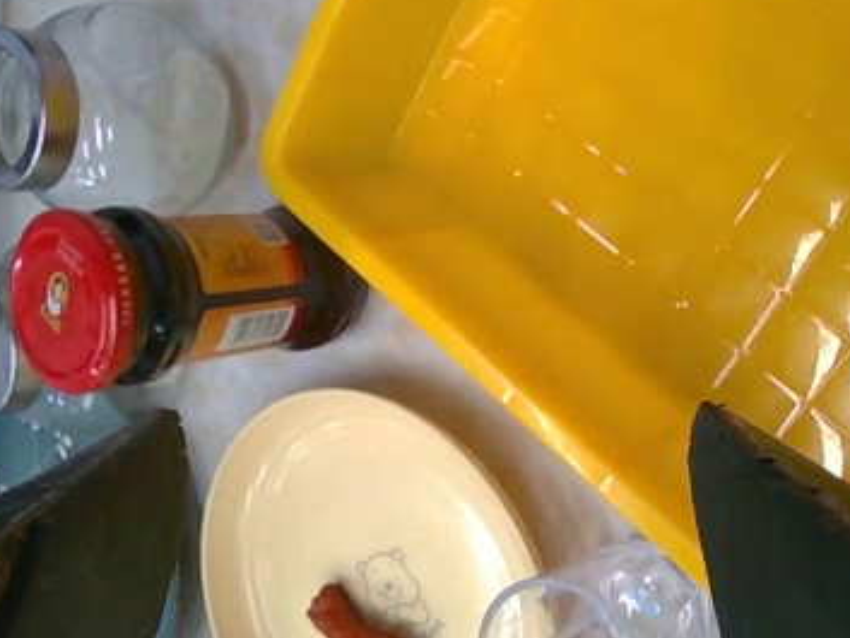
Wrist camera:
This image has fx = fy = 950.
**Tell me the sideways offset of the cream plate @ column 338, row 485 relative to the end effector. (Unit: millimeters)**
54 millimeters to the left, roughly.

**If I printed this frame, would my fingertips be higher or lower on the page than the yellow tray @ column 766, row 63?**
In the frame, the fingertips appear lower than the yellow tray @ column 766, row 63.

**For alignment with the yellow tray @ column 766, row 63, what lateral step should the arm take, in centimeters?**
My estimate is 10.6 centimeters to the right.

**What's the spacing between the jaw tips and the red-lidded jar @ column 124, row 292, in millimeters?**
202 millimeters in a straight line.

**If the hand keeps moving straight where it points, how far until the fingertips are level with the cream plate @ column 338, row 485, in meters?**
The cream plate @ column 338, row 485 is 0.134 meters ahead.

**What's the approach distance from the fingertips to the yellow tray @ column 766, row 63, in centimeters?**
Something like 18.2 centimeters.

